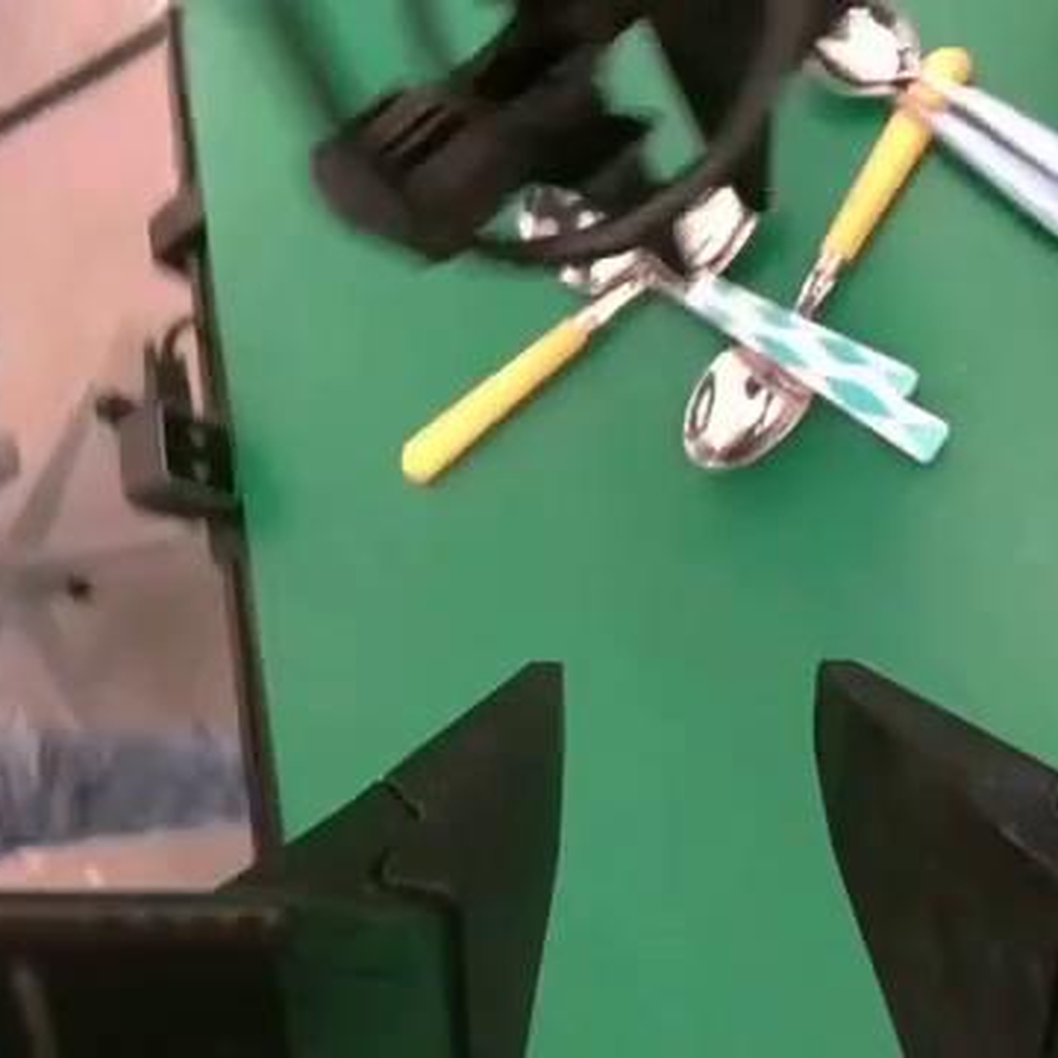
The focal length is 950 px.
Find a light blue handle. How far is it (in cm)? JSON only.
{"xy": [856, 377], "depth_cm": 34.1}
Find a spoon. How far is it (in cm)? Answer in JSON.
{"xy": [750, 401], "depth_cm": 34.8}
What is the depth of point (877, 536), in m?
0.339
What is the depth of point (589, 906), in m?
0.347
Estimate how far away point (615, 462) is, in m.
0.382
